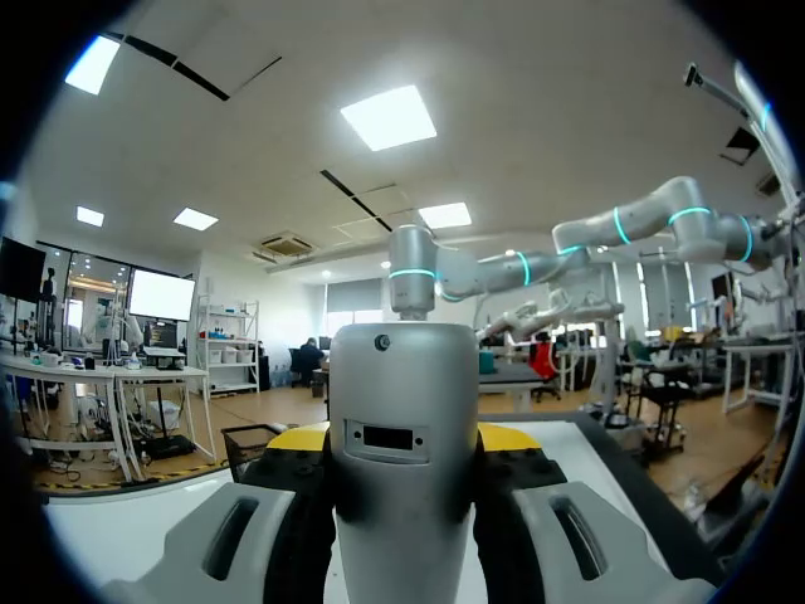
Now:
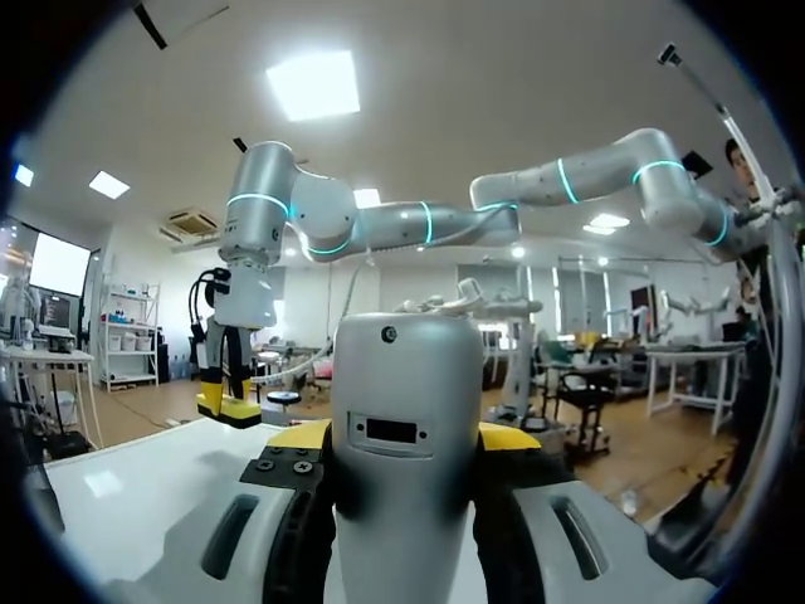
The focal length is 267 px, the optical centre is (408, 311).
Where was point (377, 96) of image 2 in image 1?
[450, 120]
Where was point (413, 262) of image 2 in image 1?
hidden
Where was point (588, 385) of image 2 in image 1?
[666, 383]
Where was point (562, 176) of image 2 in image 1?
[617, 225]
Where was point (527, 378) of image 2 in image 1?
[613, 377]
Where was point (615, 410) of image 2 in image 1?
[692, 407]
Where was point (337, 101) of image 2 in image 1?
[414, 129]
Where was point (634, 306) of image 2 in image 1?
[715, 296]
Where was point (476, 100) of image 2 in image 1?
[539, 112]
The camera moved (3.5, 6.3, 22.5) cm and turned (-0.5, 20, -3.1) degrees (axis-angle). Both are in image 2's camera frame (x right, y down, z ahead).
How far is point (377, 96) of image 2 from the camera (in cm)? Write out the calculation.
Same point in image 1: (450, 120)
Lens distortion: too large to triangulate
Depth by eye ~ 147.3 cm
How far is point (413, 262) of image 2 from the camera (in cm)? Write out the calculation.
Same point in image 1: hidden, so can't triangulate
Depth by eye ~ 482.3 cm
